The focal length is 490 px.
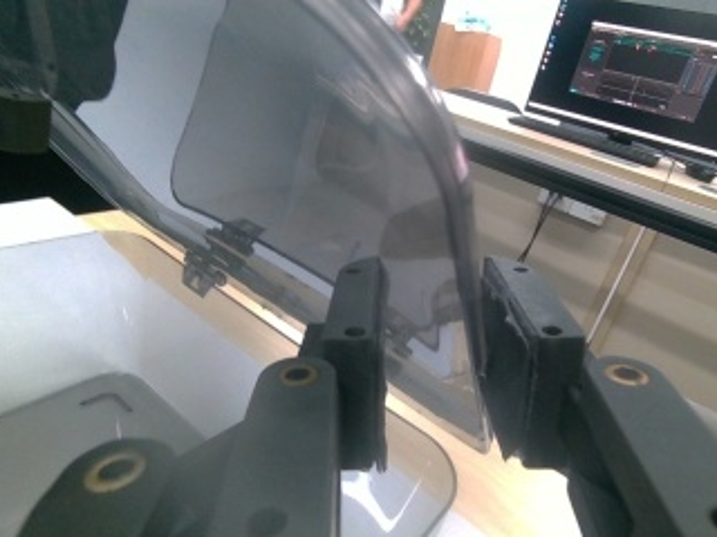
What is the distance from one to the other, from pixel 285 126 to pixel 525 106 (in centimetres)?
163.6

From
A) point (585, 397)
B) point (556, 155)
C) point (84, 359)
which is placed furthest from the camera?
point (556, 155)

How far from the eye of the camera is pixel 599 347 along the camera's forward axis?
1.288 meters

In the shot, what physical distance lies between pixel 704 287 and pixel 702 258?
0.071 metres

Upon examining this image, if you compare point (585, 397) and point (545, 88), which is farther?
point (545, 88)

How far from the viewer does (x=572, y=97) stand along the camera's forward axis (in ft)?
4.816

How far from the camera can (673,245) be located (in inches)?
43.66

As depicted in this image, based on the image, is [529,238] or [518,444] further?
[529,238]

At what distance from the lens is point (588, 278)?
123.7 cm

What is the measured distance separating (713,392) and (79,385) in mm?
1362

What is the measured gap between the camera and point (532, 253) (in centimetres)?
129.6

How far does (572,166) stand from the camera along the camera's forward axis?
105.1cm

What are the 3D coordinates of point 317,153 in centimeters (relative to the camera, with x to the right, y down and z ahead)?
(-1.0, -2.8, 12.0)

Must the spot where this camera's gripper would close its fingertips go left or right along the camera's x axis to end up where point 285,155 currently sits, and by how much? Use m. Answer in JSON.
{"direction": "left", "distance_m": 0.036}

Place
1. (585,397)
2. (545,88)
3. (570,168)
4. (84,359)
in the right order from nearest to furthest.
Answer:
1. (585,397)
2. (84,359)
3. (570,168)
4. (545,88)

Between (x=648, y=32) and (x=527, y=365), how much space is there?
1.600 m

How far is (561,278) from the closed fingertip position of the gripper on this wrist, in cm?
127.9

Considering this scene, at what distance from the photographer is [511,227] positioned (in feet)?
4.299

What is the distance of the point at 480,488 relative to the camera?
1.043 feet

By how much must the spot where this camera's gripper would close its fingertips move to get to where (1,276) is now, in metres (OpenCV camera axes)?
(-0.192, -0.004, 0.138)

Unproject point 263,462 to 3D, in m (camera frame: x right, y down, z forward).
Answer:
(-0.010, 0.021, 0.054)

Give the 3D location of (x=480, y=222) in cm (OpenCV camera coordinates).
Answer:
(35.0, -13.1, 136.9)

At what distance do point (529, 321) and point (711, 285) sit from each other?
50.68 inches

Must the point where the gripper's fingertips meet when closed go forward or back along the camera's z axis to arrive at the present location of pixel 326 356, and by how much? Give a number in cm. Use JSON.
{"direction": "back", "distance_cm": 3.7}

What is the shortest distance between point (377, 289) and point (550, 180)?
904 millimetres

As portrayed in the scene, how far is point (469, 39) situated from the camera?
11.553ft

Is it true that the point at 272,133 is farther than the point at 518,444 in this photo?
Yes
